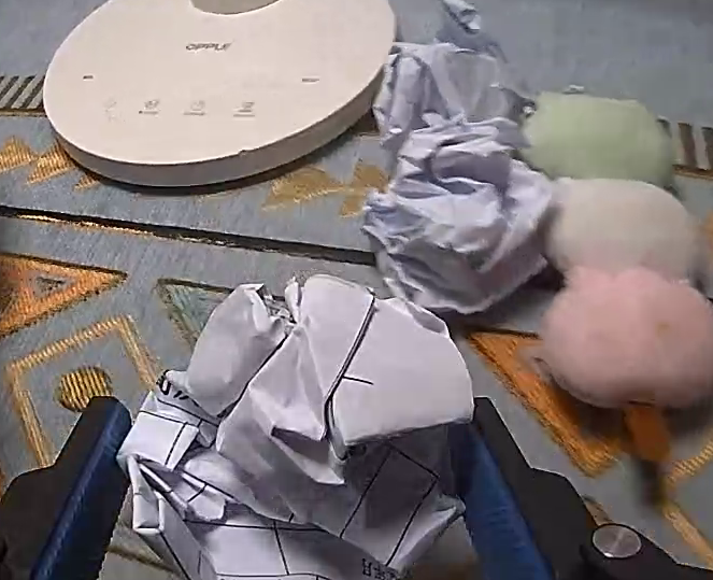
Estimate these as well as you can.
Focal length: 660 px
[request] Between the point at x=65, y=240 and the point at x=17, y=576, what's closest to the camera?
[reply] point at x=17, y=576
[request] how far away is the point at x=700, y=482 from the point at x=548, y=229
Give it in cm.
[reply] 8.3
[request] Distance of the point at x=258, y=334 from the lens, in cm?
[reply] 9.7
[request] Is the point at x=700, y=482 farther from the camera than the point at x=217, y=115, or is it the other way around?
[reply] point at x=217, y=115
[request] distance camera the point at x=548, y=229
Give it in cm.
[reply] 18.0
